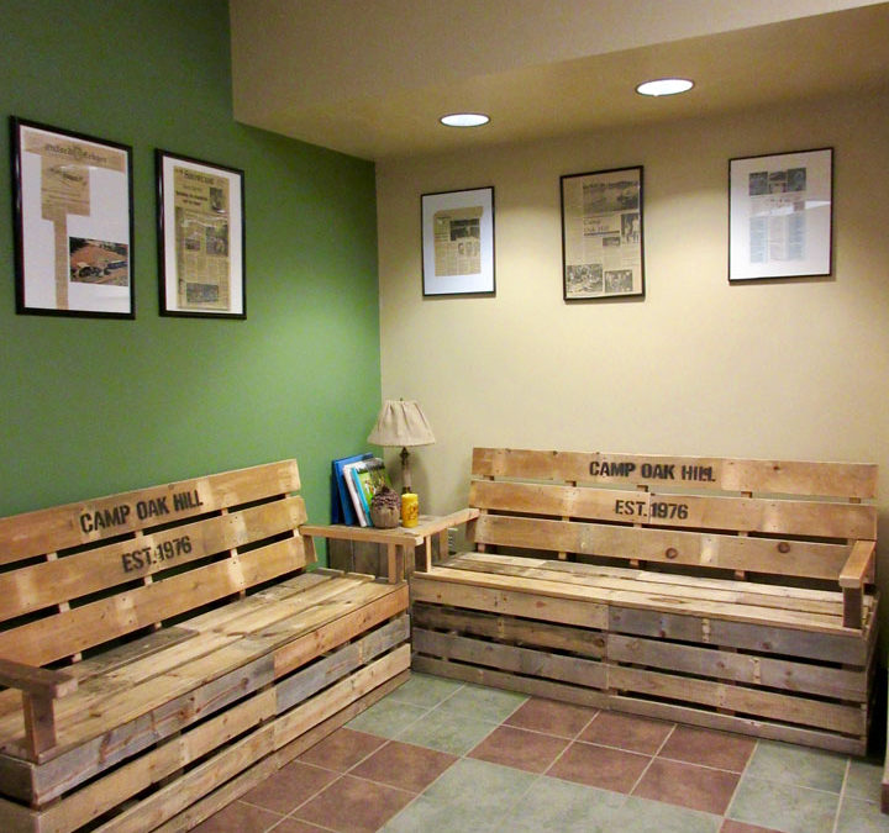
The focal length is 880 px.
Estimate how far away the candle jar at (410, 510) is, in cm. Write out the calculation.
Edges: (409, 492), (409, 528)
Real span ~ 16.8 cm
Span in pixels = 528 - 492 = 36 px
Distance = focal length * real span / span in pixels = 880 * 16.8 / 36 = 410.7 cm
